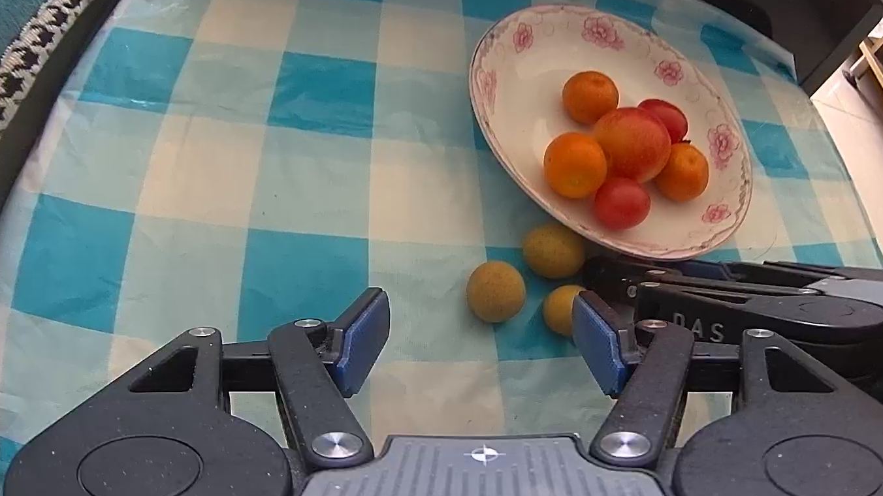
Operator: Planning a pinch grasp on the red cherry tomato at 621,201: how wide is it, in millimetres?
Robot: approximately 28mm
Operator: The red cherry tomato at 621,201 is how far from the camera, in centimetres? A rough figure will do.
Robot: approximately 24cm
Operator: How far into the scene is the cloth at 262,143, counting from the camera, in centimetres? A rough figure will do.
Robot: approximately 22cm
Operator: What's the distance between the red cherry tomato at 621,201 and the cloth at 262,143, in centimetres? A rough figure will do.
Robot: approximately 18cm
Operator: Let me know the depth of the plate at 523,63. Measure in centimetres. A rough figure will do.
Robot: approximately 30cm
